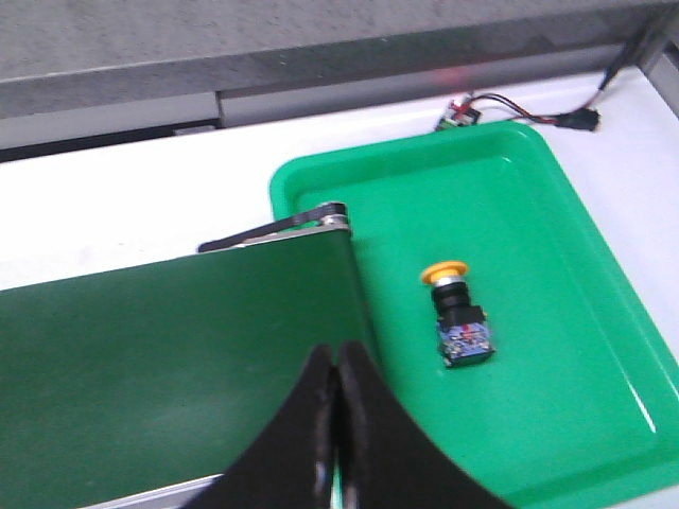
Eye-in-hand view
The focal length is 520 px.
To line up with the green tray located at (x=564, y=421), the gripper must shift right.
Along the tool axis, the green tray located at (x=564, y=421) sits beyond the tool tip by 214 mm.
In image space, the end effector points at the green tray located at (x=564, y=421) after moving down.
